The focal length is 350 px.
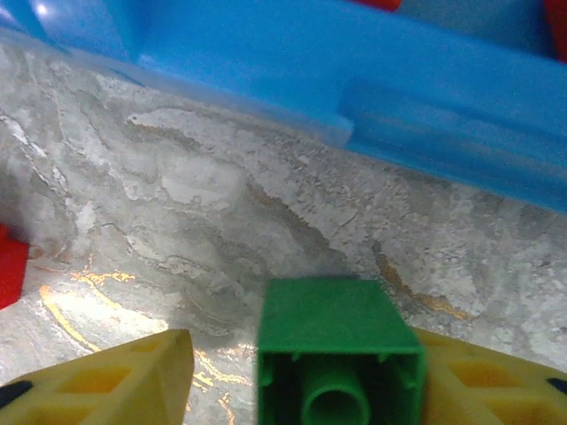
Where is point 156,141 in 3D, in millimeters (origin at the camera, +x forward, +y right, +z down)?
(101, -37, -21)

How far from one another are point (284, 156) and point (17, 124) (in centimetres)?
7.9

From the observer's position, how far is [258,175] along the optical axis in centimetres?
10.1

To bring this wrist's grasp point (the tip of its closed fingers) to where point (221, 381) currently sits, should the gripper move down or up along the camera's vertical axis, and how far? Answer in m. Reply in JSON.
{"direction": "down", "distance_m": 0.019}

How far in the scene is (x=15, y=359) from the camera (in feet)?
0.365

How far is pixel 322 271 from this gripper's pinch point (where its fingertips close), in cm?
2.4

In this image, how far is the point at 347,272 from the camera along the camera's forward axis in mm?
105

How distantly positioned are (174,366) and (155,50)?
0.225ft

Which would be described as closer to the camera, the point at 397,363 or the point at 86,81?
the point at 397,363

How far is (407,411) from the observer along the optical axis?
7.0 centimetres

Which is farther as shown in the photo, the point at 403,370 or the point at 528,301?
the point at 528,301

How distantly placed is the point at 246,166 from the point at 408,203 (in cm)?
4.9

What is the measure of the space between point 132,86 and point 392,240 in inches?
3.46

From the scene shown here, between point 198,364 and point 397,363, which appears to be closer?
point 397,363

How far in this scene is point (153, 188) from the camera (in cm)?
10.3

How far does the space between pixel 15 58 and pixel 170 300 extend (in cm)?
8.3

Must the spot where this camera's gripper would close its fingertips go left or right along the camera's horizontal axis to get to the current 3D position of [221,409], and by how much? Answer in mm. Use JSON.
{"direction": "left", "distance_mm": 22}

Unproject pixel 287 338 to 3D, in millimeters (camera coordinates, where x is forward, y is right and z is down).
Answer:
(72, 1, 26)

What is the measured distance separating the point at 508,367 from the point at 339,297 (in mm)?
39

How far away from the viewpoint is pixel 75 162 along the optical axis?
0.102 m

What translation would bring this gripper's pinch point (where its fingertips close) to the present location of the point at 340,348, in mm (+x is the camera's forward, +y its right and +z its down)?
(-24, 10, -8)

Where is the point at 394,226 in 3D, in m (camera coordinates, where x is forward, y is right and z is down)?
(0.103, 0.033, 0.004)

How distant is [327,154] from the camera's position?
0.100 metres

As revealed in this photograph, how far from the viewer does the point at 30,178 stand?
10.3cm

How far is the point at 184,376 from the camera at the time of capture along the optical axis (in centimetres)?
8.8
